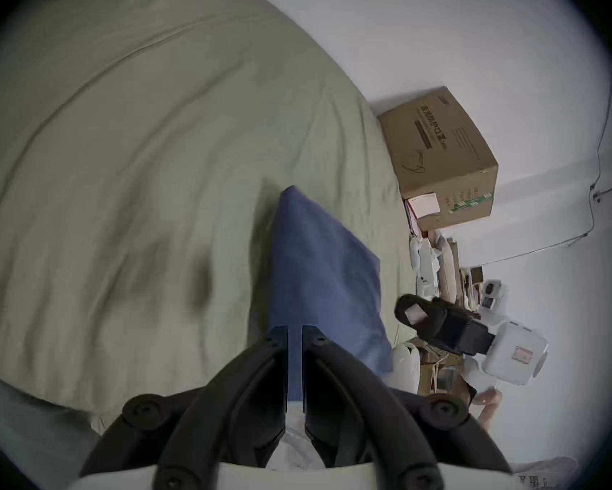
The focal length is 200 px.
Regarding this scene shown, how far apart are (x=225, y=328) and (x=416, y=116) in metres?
1.262

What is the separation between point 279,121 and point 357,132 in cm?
38.1

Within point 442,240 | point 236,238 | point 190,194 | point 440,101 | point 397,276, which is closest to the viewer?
point 190,194

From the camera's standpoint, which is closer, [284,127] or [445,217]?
[284,127]

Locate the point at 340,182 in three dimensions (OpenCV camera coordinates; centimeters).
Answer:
(6.2, -11.1, 35.2)

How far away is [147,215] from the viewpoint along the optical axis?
4.47 inches

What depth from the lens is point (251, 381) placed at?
62mm

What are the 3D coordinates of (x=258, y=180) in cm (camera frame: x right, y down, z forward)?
(-4.9, -6.7, 20.3)

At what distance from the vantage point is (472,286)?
84.80 inches

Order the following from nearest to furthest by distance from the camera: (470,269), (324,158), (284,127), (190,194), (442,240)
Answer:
(190,194)
(284,127)
(324,158)
(442,240)
(470,269)

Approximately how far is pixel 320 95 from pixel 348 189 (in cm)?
25.7

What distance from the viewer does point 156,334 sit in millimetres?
102

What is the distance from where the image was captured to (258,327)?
16.6 cm

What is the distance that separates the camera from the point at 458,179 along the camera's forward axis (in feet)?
2.292

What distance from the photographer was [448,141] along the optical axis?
740 mm

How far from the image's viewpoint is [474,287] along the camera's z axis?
7.160 feet

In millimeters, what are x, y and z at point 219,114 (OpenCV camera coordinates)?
(-90, -139, 177)

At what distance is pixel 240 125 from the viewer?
0.645ft

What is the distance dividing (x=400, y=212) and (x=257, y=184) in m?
0.673

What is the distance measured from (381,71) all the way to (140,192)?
1.203 meters

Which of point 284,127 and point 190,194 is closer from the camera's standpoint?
point 190,194

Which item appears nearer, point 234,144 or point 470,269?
point 234,144

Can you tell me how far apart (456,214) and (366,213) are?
0.922 m
